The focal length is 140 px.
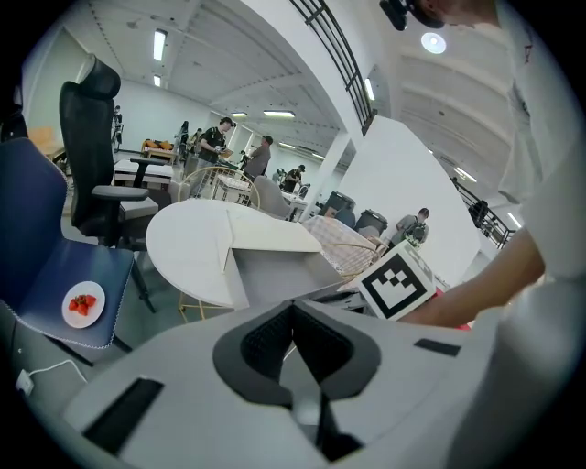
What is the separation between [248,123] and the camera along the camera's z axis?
15.211ft

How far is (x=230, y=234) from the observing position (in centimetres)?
24.0

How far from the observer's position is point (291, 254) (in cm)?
37.7

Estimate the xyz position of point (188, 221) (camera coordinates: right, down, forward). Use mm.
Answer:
(-294, -37, 333)

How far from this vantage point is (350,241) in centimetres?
115.0

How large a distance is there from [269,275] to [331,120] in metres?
3.890

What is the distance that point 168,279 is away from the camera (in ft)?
0.598

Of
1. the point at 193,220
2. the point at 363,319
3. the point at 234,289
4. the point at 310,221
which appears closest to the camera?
the point at 363,319

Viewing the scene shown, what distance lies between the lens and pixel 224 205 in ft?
1.777

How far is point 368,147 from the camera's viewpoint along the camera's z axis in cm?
308.8

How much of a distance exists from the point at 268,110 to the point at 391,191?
3869 millimetres

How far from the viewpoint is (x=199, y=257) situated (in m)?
0.254

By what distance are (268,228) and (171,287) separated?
98.6cm

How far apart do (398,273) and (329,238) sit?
1144mm

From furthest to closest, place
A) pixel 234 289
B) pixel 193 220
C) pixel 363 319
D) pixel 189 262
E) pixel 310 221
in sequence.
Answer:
pixel 310 221 → pixel 193 220 → pixel 189 262 → pixel 234 289 → pixel 363 319

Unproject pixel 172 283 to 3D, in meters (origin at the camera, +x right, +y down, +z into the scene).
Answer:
(-0.204, 0.084, 0.183)

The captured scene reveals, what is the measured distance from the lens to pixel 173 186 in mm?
1493

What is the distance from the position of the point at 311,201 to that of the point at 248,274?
307.1cm

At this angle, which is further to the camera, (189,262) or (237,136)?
(237,136)

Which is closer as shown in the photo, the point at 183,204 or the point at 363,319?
the point at 363,319

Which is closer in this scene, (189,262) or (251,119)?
(189,262)

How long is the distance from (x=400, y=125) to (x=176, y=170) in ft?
20.647

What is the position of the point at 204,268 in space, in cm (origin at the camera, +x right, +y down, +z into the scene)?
(-17.3, 6.8, 23.9)
